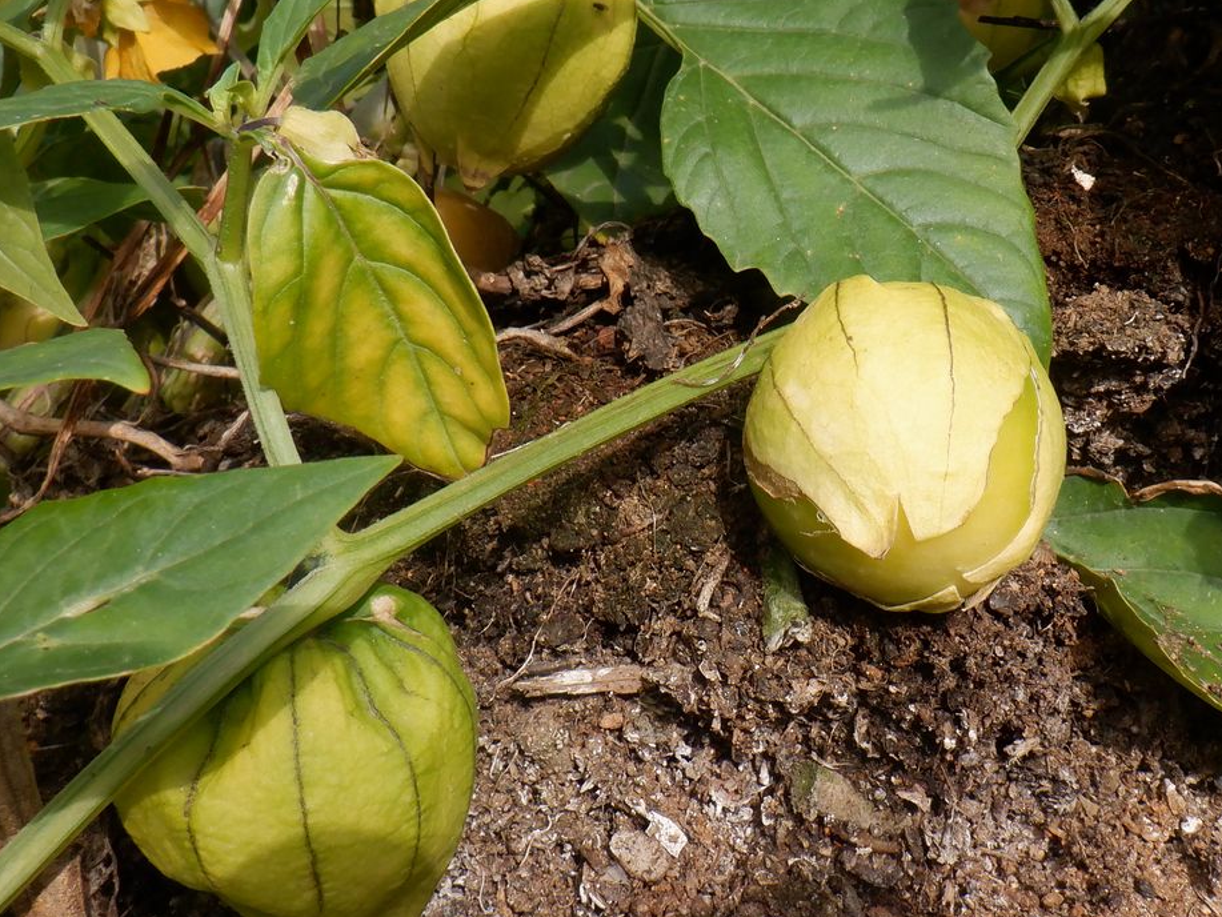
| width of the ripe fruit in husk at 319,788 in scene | 1.8 in |
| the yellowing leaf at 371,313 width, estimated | 1.2 in |
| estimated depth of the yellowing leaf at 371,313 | 9.7 in |
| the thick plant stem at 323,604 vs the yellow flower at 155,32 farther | The yellow flower |
